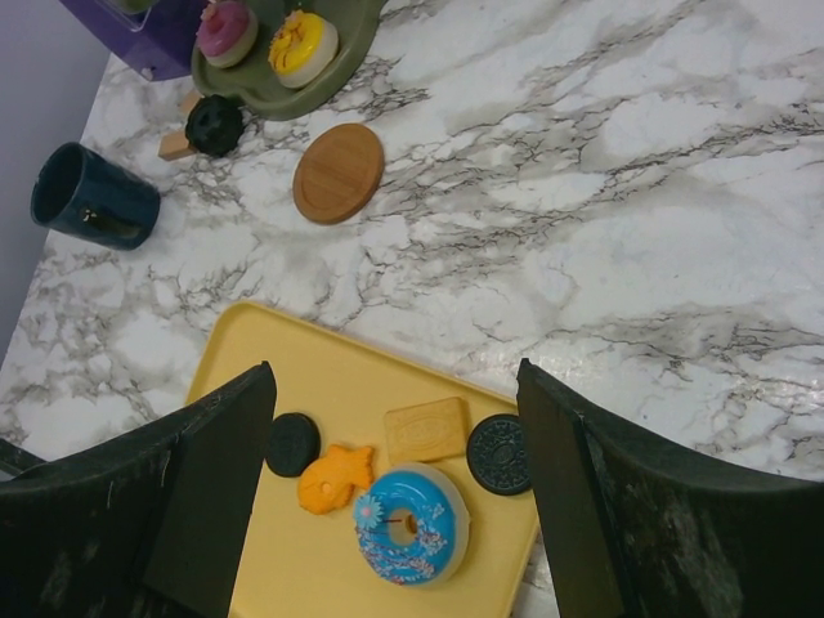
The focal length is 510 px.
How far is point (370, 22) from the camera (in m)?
0.448
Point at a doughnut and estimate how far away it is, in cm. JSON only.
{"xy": [413, 515], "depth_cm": 30.0}
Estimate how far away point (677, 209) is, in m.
0.289
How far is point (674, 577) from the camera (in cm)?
6.3
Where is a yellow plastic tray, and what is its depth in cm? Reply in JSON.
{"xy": [304, 569], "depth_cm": 34.4}
